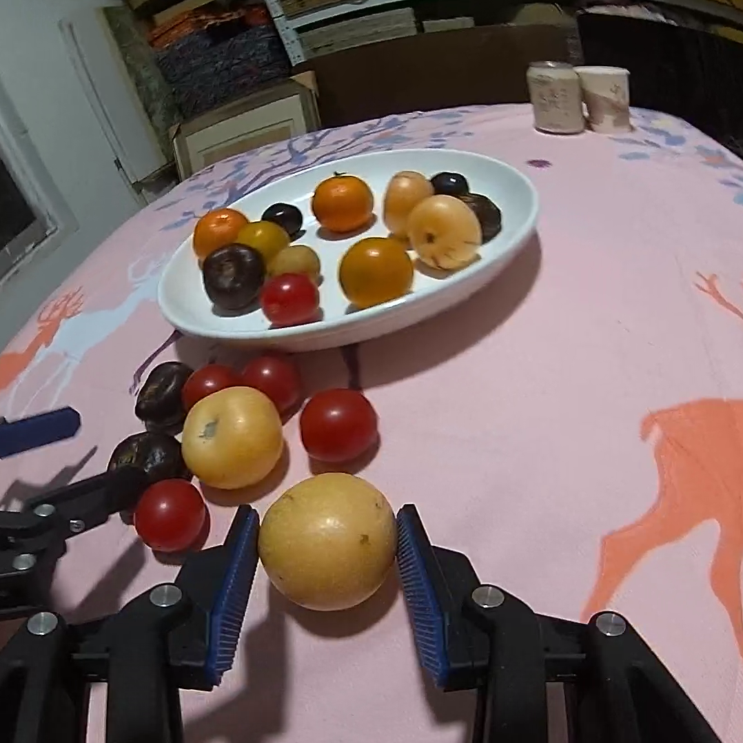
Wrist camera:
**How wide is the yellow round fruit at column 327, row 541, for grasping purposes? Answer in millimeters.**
38mm.

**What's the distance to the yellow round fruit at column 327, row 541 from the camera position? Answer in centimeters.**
10.2cm.

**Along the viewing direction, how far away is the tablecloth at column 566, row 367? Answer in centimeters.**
16.5cm.

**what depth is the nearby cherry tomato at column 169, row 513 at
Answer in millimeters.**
149mm.

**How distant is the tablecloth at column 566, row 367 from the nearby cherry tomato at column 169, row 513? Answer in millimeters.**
175mm.

